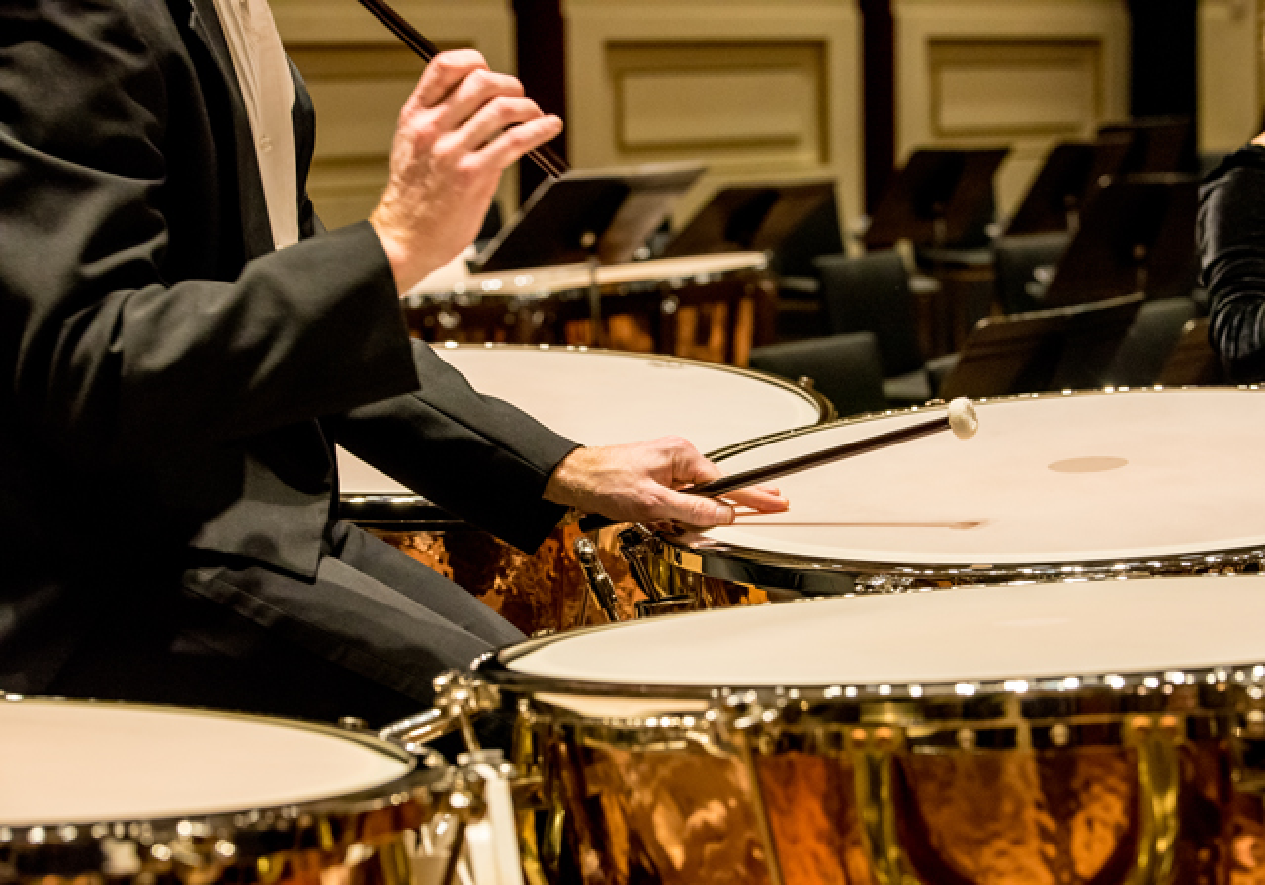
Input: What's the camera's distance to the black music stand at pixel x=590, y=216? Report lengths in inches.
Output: 151.1
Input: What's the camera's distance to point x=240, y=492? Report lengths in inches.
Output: 67.9
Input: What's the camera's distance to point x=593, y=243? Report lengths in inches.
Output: 153.0
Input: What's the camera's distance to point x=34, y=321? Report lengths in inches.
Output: 61.7
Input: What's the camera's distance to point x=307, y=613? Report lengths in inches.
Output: 67.7
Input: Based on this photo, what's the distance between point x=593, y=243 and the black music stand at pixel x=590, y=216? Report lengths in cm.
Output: 6.4
